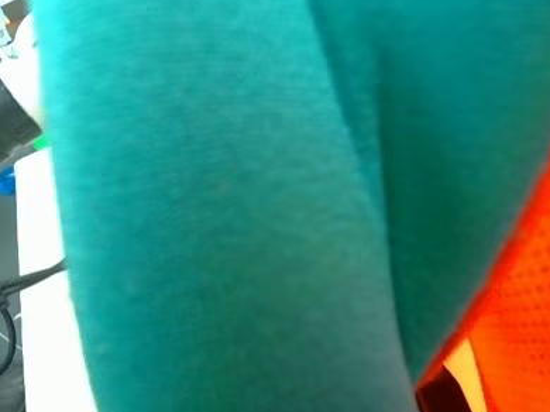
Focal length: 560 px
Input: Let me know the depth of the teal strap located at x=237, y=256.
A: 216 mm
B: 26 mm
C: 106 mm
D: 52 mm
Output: D
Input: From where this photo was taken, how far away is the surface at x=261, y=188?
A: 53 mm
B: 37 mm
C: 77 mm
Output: A
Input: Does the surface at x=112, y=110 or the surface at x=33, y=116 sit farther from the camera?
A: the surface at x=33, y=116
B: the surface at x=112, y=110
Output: A
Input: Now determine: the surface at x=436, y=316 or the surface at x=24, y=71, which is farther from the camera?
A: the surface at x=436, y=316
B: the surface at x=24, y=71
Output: B
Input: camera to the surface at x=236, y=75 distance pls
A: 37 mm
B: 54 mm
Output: B
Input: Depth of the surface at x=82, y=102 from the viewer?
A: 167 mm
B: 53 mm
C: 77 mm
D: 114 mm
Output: B
